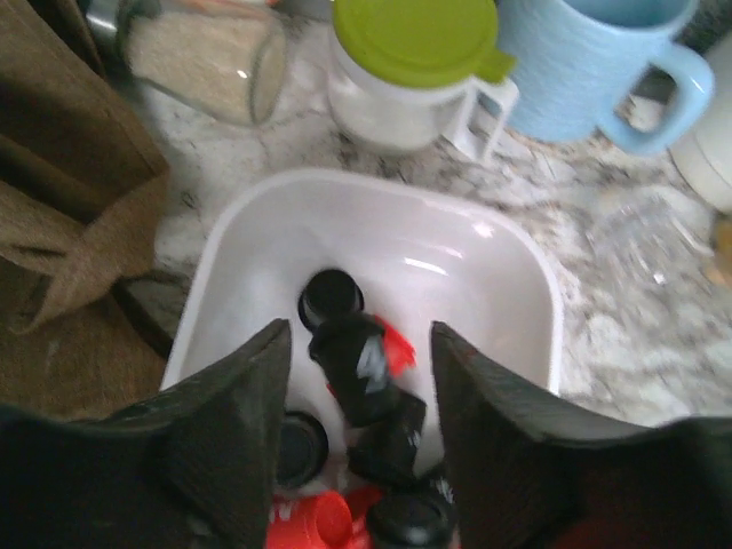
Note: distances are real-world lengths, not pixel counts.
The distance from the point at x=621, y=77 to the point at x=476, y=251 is 12.6 centimetres.
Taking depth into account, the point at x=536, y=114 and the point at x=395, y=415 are 19.8 centimetres apart.
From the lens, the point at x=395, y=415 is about 21.8 centimetres away.
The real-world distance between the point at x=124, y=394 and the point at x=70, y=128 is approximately 14.5 centimetres.
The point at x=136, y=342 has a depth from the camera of 19.6 centimetres.
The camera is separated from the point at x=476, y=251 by 23.5 centimetres.
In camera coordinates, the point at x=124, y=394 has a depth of 18.6 centimetres.
